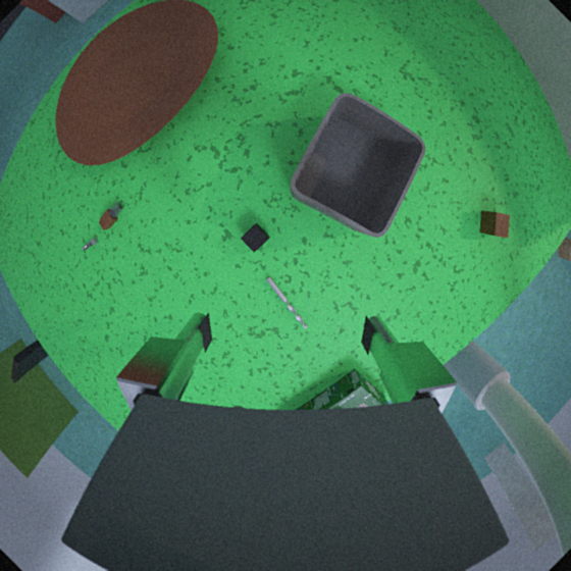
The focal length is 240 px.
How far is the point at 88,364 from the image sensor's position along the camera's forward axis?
0.302 metres

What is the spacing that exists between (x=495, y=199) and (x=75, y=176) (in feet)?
1.821

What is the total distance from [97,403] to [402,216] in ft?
1.936

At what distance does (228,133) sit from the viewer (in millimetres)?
207

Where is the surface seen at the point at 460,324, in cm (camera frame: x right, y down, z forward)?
(24.2, 5.4, 27.0)

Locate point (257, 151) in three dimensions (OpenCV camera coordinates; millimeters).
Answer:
(-28, -133, 214)

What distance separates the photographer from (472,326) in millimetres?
271

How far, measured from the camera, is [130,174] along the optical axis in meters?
0.217

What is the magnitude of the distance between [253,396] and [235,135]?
318 mm

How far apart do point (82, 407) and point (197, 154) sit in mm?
2348

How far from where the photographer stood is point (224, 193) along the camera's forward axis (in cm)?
22.7

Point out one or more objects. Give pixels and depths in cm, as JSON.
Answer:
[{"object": "block", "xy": [255, 238], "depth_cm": 22.1}, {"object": "cube", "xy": [495, 223], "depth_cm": 20.1}, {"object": "plate", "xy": [135, 83], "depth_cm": 17.6}, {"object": "plug", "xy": [110, 216], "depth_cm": 22.0}, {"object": "bolt", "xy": [91, 243], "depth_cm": 23.4}, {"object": "bin", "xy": [358, 166], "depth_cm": 21.4}]

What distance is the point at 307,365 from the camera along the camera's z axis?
0.286 m

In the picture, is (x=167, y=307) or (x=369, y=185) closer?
(x=369, y=185)

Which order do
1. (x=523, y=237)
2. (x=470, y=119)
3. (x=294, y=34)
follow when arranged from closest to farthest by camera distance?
1. (x=294, y=34)
2. (x=470, y=119)
3. (x=523, y=237)

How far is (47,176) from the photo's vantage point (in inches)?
8.18

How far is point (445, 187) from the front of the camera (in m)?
0.218
